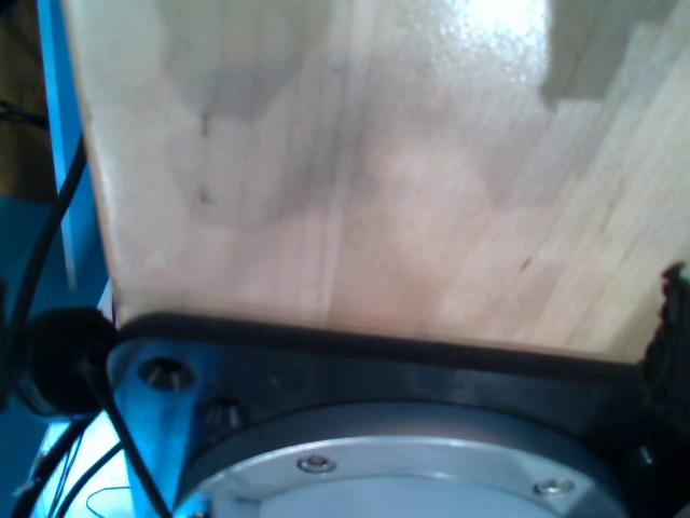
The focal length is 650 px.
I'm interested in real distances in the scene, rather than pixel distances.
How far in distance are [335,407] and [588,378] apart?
55 millimetres

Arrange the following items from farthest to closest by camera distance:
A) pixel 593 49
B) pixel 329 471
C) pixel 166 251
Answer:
pixel 329 471 → pixel 166 251 → pixel 593 49

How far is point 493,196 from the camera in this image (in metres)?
0.11

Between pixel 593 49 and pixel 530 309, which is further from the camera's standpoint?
pixel 530 309

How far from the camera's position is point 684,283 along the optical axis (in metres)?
0.12

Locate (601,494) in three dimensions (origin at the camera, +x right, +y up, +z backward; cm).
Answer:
(5.9, -5.3, -15.1)

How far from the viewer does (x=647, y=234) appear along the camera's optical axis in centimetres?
11.7

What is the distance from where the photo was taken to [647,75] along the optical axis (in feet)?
0.32

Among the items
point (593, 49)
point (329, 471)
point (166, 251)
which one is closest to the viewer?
point (593, 49)

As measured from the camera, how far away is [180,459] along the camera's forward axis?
0.534ft

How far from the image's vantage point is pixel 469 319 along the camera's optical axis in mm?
134

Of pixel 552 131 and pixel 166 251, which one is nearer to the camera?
pixel 552 131

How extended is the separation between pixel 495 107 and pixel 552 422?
0.271 ft

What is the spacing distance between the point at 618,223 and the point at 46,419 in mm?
127

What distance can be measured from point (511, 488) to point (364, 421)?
0.131 feet

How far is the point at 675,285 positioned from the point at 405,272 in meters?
0.05

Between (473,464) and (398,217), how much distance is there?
6.1 cm

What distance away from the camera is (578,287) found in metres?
0.13

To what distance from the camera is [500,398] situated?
0.481 ft

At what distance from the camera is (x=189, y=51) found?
96 mm

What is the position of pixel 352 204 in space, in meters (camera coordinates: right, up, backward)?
(0.002, 0.010, -0.114)

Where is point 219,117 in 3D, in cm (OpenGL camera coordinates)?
(-1.9, 2.3, -10.3)

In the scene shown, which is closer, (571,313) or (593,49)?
(593,49)
